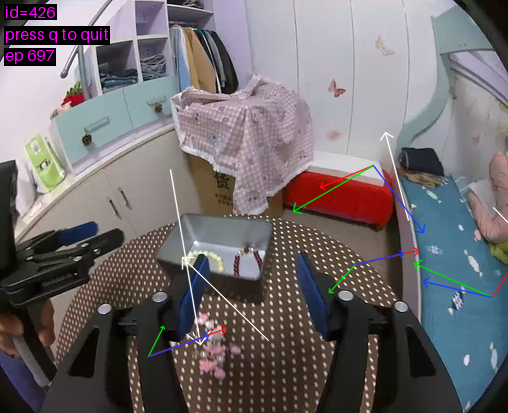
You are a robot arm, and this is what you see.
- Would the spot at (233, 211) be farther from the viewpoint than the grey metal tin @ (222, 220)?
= Yes.
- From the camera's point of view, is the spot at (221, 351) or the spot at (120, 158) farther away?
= spot at (120, 158)
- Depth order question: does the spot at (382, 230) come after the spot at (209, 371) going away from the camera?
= Yes.
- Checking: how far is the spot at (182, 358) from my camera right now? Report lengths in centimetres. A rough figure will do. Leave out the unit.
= 18
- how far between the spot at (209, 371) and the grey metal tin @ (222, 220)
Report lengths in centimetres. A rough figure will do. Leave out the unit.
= 21
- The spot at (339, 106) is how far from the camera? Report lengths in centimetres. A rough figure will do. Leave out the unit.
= 113
